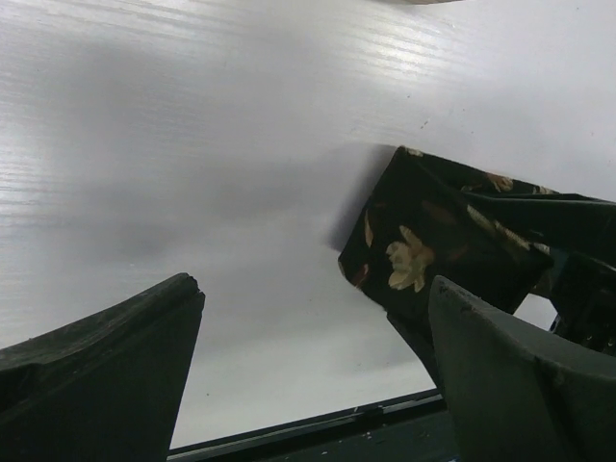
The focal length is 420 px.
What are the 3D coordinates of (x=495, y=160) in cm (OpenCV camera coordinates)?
(11.7, -4.4, 25.5)

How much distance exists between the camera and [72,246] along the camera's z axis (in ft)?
0.571

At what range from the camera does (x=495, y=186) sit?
0.218 m

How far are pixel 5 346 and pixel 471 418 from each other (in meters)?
0.183

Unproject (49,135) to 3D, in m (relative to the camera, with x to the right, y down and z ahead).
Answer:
(-0.095, -0.035, 0.157)

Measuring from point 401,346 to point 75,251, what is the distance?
20.7cm

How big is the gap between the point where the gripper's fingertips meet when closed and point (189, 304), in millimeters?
43

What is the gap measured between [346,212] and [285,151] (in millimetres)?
50

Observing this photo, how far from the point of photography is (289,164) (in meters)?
0.200

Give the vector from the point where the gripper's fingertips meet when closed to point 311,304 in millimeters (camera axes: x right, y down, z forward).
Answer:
(0, 23, 87)

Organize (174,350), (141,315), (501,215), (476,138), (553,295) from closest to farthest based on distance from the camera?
1. (141,315)
2. (174,350)
3. (501,215)
4. (553,295)
5. (476,138)

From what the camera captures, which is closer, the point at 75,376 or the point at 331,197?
the point at 75,376

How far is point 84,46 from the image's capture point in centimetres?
15.1

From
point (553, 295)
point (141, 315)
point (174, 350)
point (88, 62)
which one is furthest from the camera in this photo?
point (553, 295)

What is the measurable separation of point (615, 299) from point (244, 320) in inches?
6.95

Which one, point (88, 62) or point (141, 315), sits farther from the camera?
point (88, 62)

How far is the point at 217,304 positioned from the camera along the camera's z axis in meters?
0.212

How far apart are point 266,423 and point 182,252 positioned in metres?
0.130

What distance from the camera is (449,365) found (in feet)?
0.390

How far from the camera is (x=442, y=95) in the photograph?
0.222 m

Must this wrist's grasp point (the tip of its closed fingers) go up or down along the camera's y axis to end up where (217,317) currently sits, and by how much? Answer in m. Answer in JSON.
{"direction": "down", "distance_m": 0.026}

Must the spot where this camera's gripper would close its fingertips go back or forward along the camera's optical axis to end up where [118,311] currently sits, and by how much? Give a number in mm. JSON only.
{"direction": "back", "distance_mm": 42}

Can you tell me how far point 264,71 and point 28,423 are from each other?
0.498 feet

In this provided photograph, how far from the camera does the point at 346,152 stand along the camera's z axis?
0.691ft

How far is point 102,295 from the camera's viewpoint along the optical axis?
7.33 inches

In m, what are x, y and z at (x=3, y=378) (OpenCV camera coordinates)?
(-0.045, 0.022, 0.062)

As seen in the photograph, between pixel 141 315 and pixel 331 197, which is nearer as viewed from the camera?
pixel 141 315
